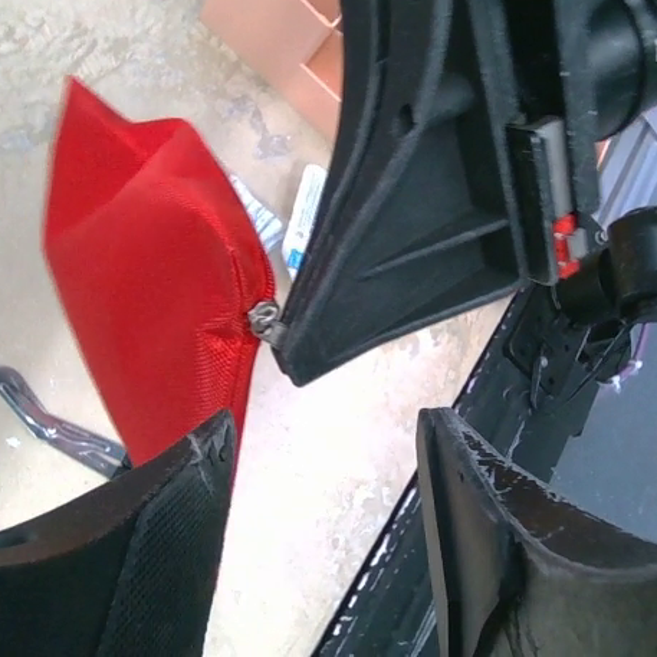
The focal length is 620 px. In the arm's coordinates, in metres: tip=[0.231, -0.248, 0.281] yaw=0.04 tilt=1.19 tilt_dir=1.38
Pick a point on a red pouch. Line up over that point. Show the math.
Red pouch: at (155, 253)
Spot straight below the gripper: (135, 472)
Gap right in the image ≈ -0.038 m (as if seen from straight overhead; perspective puts the point's pixel right of the landing spot)
Gap up in the image ≈ 0.053 m
Image right, in the arm's axes = (cos(yaw), sin(yaw)) = (cos(0.04), sin(0.04)) = (0.999, 0.040)
Image up, in the arm's axes = (-sin(yaw), cos(yaw)) = (-0.040, 0.999)
Move = gap right * image right + gap up * image up = -0.038 * (0.999, 0.040) + 0.053 * (-0.040, 0.999) = (-0.040, 0.051) m
New position = tip + move = (0.231, -0.248) + (-0.040, 0.051) = (0.191, -0.197) m
Length of the move = sqrt((-0.040)^2 + 0.051^2) = 0.065 m
Lined up before the move (within 0.02 m)? 0.065 >= 0.02, so no
